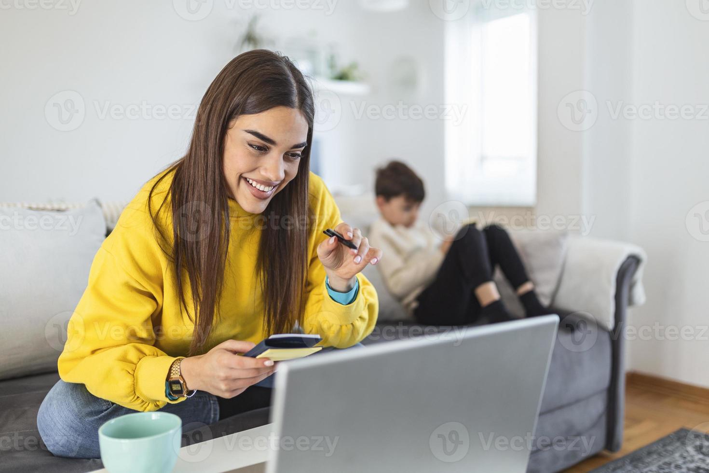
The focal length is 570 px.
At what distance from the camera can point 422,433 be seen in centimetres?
59

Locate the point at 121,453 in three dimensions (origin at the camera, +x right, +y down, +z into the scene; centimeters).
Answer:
(-27, 25, 66)

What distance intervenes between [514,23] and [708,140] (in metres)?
1.65

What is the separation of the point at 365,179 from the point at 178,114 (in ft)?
4.73

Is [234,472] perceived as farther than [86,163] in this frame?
No

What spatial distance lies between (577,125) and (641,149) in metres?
0.28

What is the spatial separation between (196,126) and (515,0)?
2.95 metres

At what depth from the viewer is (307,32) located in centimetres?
381

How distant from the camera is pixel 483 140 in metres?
3.79

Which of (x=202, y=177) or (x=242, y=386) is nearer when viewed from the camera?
(x=242, y=386)

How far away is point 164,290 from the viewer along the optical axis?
1.09 metres

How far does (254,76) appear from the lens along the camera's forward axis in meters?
1.05

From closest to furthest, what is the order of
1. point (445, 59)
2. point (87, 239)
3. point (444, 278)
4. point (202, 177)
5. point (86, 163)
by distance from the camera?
point (202, 177), point (87, 239), point (444, 278), point (86, 163), point (445, 59)

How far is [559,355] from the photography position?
1.76m

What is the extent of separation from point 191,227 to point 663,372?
2.15 metres

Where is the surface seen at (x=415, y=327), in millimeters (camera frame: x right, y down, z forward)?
(216, 323, 2033)

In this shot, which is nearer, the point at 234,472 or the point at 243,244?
the point at 234,472

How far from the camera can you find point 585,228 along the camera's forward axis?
247 cm

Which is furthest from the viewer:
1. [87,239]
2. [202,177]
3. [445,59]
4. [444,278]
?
[445,59]

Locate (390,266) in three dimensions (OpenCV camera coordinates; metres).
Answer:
(0.14, 0.11, 2.17)

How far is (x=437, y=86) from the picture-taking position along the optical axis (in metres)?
3.98

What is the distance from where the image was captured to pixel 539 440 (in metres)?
1.69

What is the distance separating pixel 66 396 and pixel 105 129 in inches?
94.0
